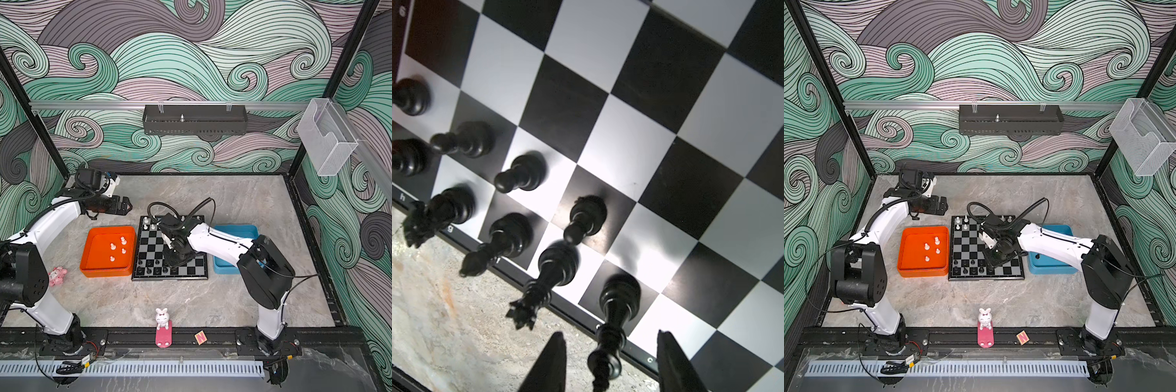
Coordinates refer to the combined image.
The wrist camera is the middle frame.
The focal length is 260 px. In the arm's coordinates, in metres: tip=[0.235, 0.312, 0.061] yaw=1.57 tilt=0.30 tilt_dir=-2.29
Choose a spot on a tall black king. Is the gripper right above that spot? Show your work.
Tall black king: pixel (616, 302)
Spot straight below the gripper: (614, 318)
Gap right in the picture ≈ -0.002 m
Gap up in the picture ≈ -0.002 m
Picture right, in the arm's axes = (cos(yaw), sin(yaw)) = (cos(1.57), sin(1.57)) = (0.001, 1.000)
Picture up, in the arm's axes = (-sin(yaw), cos(yaw)) = (-1.000, 0.001)
Move = gap right * picture right + gap up * picture up = -0.002 * (0.001, 1.000) + (-0.002) * (-1.000, 0.001) = (0.002, -0.002) m
Target = tip + move = (0.235, 0.312) + (0.002, -0.002) = (0.237, 0.310) m
Length of the move = sqrt(0.002^2 + (-0.002)^2) = 0.003 m
Lined up (within 0.02 m)? 0.003 < 0.02, so yes
